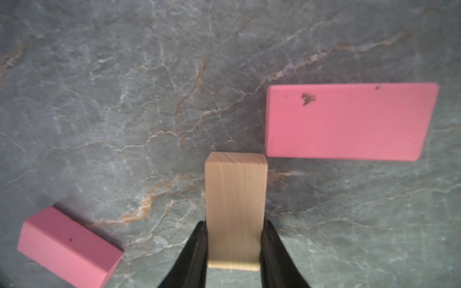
The TCP must translate sideways to align with the pink block near (349, 122), by 4.7 centimeters right.
The side offset from the fingertips to the tan block near (236, 189) works out to 0.2 centimeters right.
The camera is separated from the tan block near (236, 189) by 7.8 centimeters.
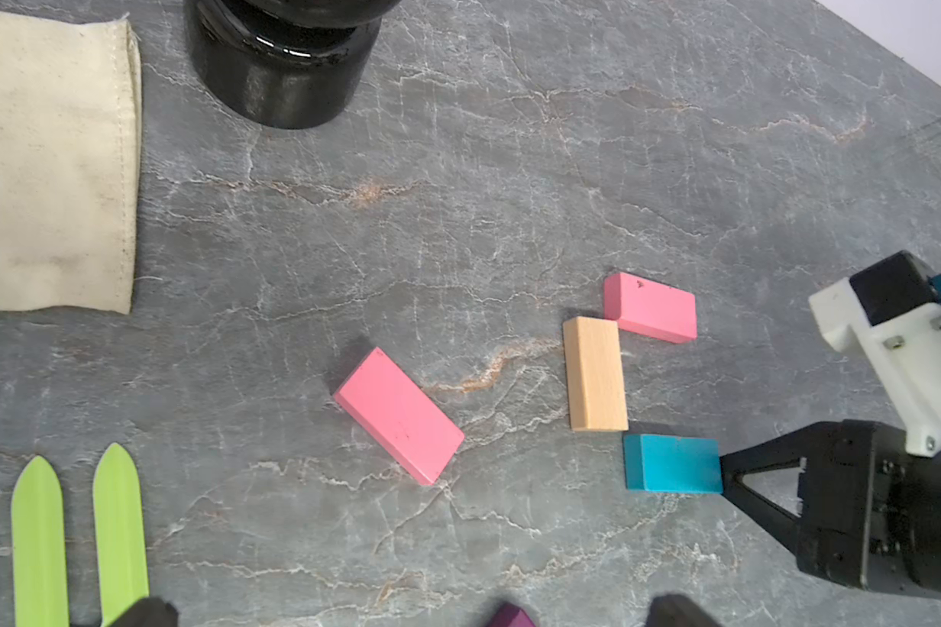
The TCP must translate sideways to align with the green fork near (34, 594), by 13.2 centimeters left.
The camera is separated from the green fork near (34, 594) by 18.6 centimeters.
